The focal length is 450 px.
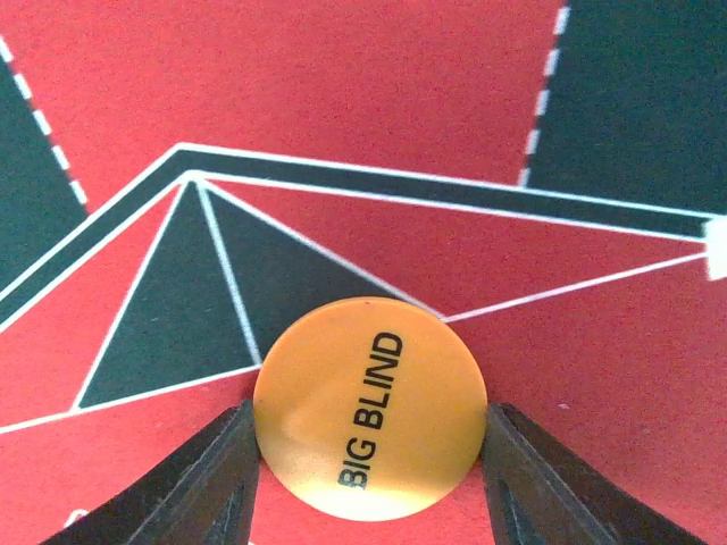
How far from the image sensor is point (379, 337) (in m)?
0.088

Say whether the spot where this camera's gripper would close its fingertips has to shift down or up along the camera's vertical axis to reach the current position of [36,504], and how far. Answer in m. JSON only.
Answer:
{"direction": "down", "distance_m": 0.019}

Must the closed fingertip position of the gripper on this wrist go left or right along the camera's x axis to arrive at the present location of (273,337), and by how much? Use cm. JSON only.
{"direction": "left", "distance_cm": 2.1}

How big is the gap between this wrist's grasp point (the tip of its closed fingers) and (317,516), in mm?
24

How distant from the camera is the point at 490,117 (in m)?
0.086

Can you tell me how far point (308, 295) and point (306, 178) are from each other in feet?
0.077

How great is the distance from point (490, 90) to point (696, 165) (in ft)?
0.142

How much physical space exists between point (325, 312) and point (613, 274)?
0.059 metres

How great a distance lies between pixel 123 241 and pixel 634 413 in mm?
113

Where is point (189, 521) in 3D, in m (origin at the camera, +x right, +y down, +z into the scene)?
(-0.023, 0.034, 0.061)

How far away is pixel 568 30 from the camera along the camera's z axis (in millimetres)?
83

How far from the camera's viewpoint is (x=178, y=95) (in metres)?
0.086

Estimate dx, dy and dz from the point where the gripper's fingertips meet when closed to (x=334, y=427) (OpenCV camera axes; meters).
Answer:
(-0.008, -0.002, -0.005)

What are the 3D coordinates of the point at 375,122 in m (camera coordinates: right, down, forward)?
(0.003, -0.029, 0.086)

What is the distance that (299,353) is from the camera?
88 mm

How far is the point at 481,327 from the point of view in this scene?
9.2cm

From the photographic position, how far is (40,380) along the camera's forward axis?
95 mm

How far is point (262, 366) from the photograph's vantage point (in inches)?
3.51

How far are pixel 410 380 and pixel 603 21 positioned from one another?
7.8 centimetres

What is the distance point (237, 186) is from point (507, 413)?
0.226 feet

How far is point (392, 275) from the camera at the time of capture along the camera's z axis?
91mm

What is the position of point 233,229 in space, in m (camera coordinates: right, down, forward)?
(-0.025, -0.009, 0.090)
